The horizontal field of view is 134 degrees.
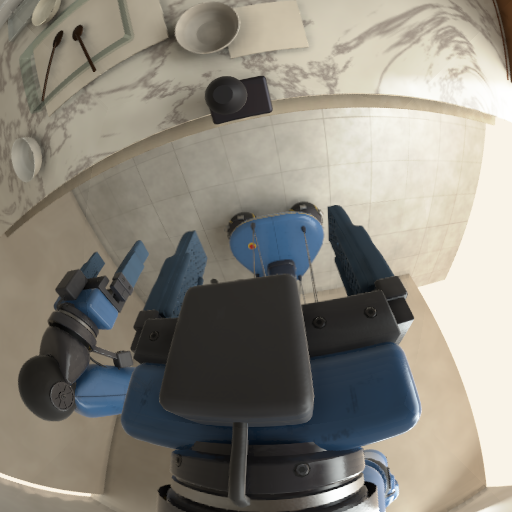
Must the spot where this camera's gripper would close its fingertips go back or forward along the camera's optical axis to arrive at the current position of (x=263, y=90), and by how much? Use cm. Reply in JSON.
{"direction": "forward", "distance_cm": 8.6}

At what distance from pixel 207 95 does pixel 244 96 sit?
0.031 m

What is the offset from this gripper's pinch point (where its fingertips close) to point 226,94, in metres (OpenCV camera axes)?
(-0.028, -0.111, -0.019)

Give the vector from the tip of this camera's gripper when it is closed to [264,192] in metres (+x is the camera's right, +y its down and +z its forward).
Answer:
(0.049, -0.387, 1.191)

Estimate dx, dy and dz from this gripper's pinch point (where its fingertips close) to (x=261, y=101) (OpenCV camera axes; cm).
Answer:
(0.3, -20.1, 9.7)

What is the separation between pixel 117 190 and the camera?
51.43 inches

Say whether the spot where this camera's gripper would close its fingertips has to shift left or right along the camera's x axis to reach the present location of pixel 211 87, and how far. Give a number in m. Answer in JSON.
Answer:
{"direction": "left", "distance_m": 0.041}

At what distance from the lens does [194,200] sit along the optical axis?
4.535 ft

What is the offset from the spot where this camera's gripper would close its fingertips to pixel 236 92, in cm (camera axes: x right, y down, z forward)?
(-2.1, -11.4, -1.7)

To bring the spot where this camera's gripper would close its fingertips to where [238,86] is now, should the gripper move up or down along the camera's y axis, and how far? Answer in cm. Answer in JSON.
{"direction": "up", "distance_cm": 12.1}

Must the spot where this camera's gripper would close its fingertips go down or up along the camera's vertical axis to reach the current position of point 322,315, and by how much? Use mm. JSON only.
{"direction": "down", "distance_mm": 36}

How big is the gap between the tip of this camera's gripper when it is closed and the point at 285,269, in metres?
1.143

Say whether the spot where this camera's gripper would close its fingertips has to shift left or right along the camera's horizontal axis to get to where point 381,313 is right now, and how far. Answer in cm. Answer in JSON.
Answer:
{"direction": "right", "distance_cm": 3.6}

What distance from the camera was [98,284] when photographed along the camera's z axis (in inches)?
8.25

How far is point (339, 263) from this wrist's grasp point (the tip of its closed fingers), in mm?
58

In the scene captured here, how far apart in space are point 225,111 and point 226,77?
31 millimetres

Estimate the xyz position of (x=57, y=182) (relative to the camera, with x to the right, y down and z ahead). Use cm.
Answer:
(-50.5, -18.7, 37.1)

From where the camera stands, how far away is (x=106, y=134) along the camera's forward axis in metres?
0.321

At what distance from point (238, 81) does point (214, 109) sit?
32 millimetres

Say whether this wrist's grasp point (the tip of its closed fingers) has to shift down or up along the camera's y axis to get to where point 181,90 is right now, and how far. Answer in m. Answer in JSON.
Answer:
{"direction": "up", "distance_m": 0.269}
